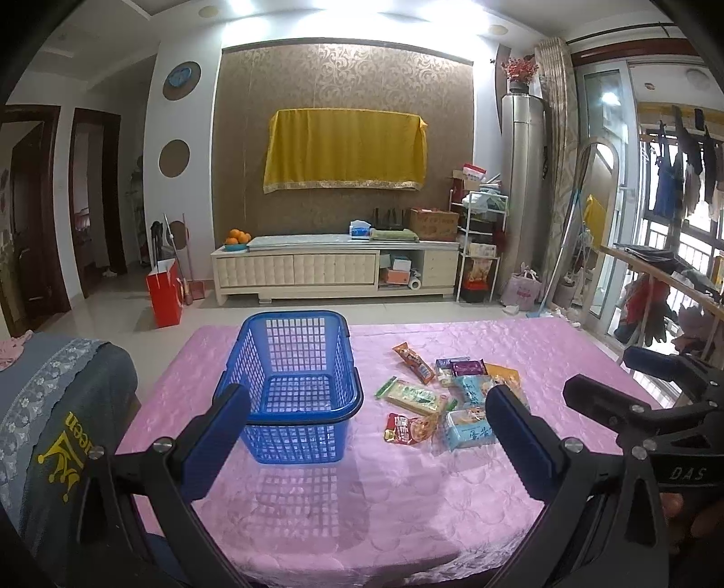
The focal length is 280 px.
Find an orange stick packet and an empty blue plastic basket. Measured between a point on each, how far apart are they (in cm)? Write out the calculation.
Orange stick packet: pixel (414, 362), depth ≈ 53.2 cm
Empty blue plastic basket: pixel (297, 385), depth ≈ 48.3 cm
Gap across the image ≈ 22.5 cm
Depth gap = 53.2 - 48.3 = 4.9 cm
Total distance = √(gap across the image² + depth gap²) = √(22.5² + 4.9²) = 23.0 cm
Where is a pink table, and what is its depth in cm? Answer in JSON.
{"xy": [362, 507], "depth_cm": 27.1}
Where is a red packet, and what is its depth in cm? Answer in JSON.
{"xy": [407, 429], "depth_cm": 39.5}
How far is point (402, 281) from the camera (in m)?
1.92
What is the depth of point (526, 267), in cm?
187.5
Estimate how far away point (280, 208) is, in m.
1.93
